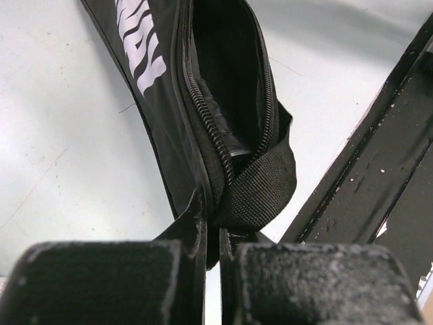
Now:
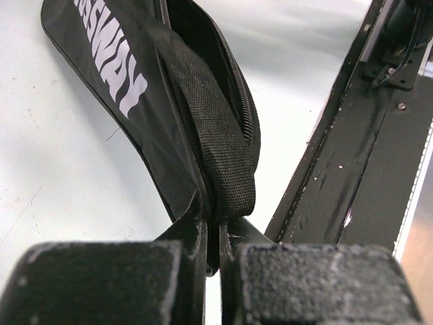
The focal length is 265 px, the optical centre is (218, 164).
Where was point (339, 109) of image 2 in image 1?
[392, 105]
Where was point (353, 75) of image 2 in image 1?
[414, 68]
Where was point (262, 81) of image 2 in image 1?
[307, 64]
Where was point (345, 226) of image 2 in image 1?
[377, 236]
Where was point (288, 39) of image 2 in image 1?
[344, 18]
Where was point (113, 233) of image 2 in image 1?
[131, 206]
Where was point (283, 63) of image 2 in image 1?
[334, 45]
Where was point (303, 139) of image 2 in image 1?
[344, 133]
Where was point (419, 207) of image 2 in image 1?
out of view
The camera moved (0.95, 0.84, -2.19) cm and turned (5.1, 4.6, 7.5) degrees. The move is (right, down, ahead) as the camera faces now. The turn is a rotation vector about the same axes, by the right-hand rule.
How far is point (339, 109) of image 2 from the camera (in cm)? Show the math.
Match in image 1: (392, 105)
Lens distortion: small
With the camera's turn undone = (392, 105) rotated by (-5.1, -4.6, -7.5) degrees = (353, 112)
Parallax in x = 353 - 339 = 14 px
Pixels from centre = 353 - 218 = 135 px
Depth = (focal length * move right - pixels from centre * move ahead) / parallax = (265 * 0.95 - 135 * (-2.19)) / 14 = (251.75 - (-295.65)) / 14 = 547.4 / 14 = 39.1 cm
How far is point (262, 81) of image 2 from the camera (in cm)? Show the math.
Match in image 1: (307, 64)
Lens distortion: small
With the camera's turn undone = (307, 64) rotated by (-5.1, -4.6, -7.5) degrees = (270, 83)
Parallax in x = 270 - 262 = 8 px, too small to triangulate
Depth: about 41.4 cm
